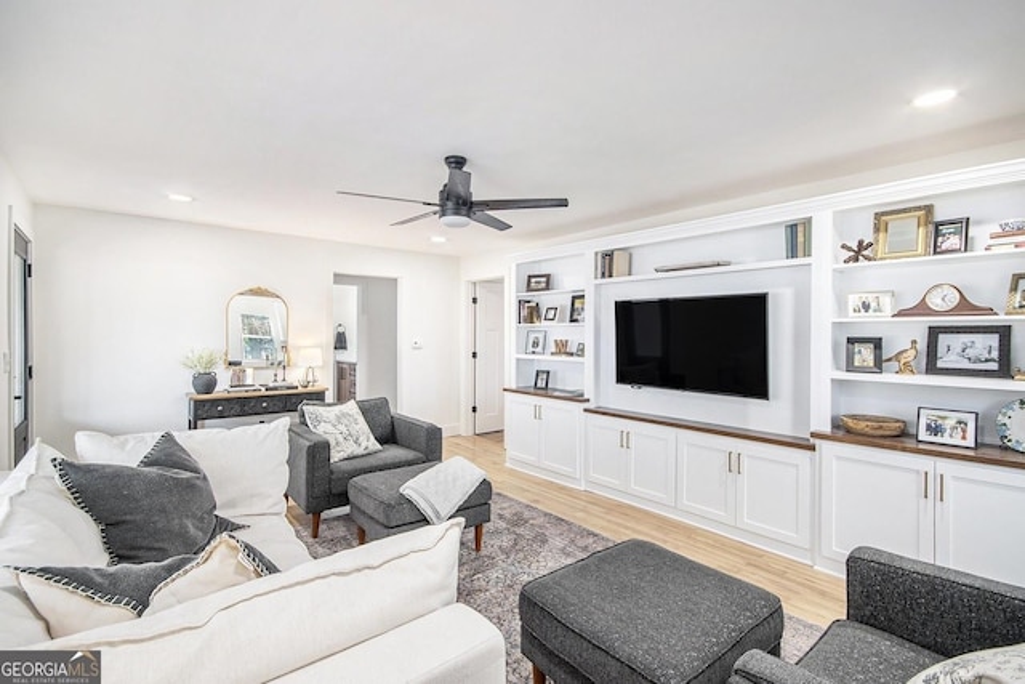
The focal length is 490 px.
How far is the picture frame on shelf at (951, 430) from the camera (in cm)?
270.3
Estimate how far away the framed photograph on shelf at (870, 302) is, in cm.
298.6
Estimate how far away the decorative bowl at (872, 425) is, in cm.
286.4
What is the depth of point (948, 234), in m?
2.746
